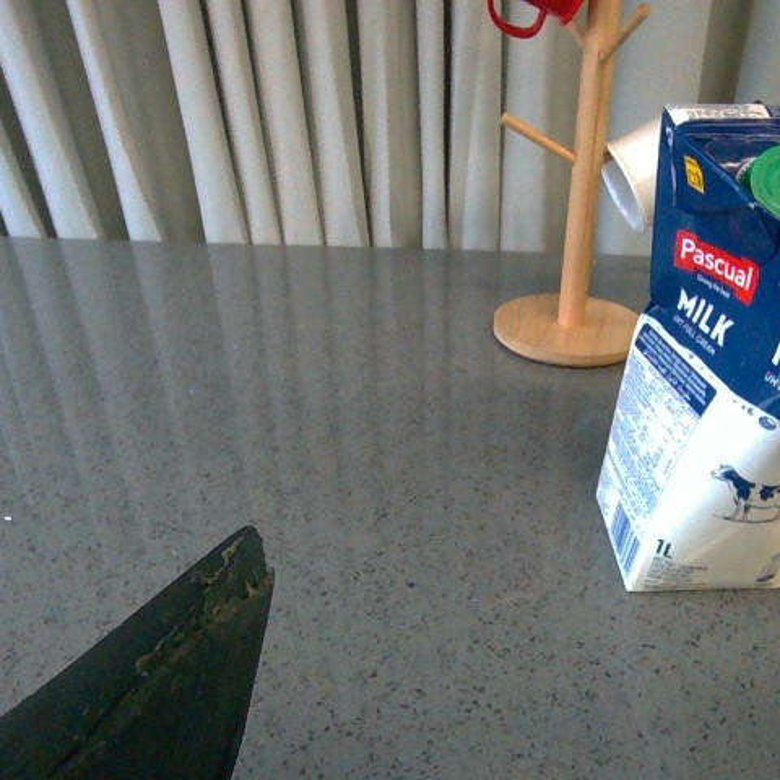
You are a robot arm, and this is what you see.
Measured sideways from the fingers, the position of the milk @ x=732, y=351 is 0.090 m right.
Ignoring sideways offset, the milk @ x=732, y=351 is ahead of the fingertips along the gripper's axis by 0.141 m.
